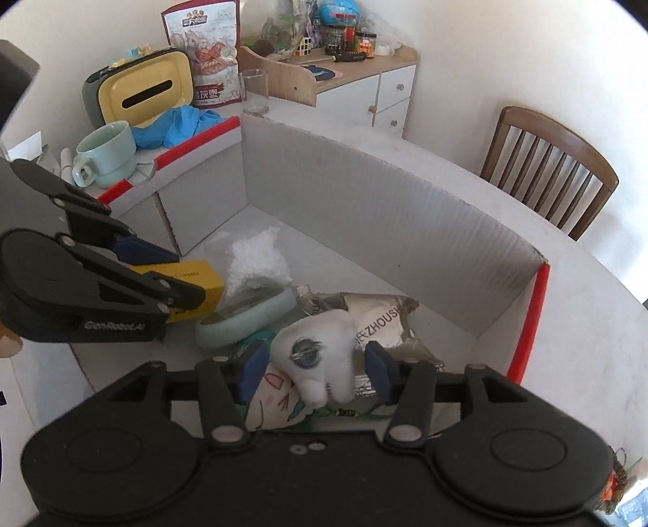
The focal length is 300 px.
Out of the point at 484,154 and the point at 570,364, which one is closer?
the point at 570,364

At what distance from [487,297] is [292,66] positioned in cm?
53.4

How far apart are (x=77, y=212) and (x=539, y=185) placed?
3.693ft

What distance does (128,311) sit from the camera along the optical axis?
0.341ft

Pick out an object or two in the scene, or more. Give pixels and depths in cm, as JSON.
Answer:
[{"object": "gold foil bag", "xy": [385, 320], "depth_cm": 18.9}, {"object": "printed pouch", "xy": [276, 401], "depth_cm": 16.6}]

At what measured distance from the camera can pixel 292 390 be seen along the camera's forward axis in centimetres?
17.0

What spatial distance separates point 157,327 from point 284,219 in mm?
200

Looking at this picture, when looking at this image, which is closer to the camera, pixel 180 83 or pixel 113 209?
pixel 113 209

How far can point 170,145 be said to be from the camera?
39.2cm

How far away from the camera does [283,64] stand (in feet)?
1.58

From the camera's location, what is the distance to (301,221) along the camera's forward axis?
29.0 cm

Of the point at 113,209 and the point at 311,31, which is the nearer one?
the point at 113,209

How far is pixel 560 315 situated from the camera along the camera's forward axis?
0.25 metres

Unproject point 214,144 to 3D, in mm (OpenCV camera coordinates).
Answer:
(-90, -116, 235)

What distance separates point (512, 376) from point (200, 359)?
0.21 meters

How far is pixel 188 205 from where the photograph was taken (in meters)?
0.25

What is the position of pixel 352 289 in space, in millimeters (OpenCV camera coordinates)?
(31, 11, 263)

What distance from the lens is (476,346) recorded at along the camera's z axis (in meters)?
0.22
